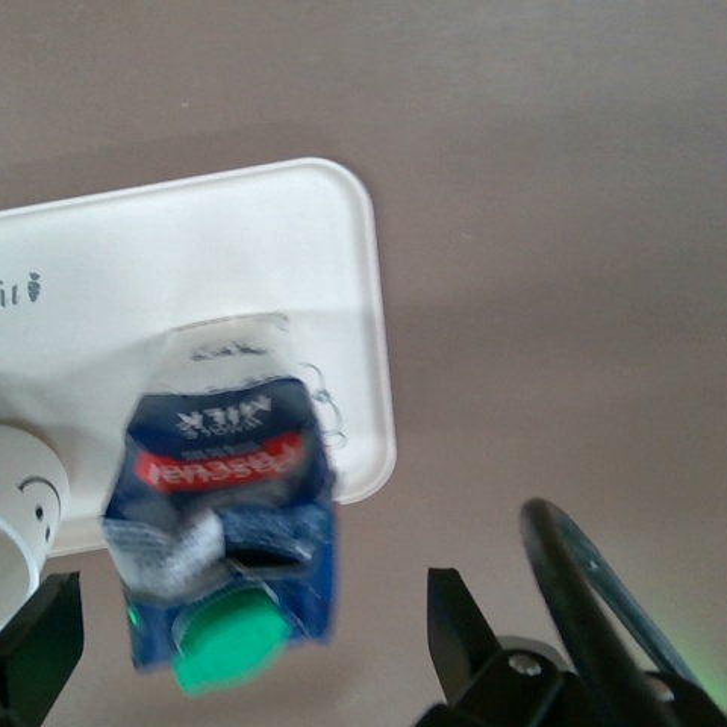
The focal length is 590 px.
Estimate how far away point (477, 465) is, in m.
0.409
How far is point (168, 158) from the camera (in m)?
0.315
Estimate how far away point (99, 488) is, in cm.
38.3
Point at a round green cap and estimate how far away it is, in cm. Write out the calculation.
Position in the image: (237, 635)
Edge pixels: (175, 668), (280, 615)
Apparent span = sqrt((280 - 175)^2 + (668 - 615)^2) = 118 px
Real span: about 3.5 cm
Depth = focal length * real span / apparent span = 590 * 3.5 / 118 = 17.5 cm
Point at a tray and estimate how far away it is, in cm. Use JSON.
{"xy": [28, 317], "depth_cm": 33.8}
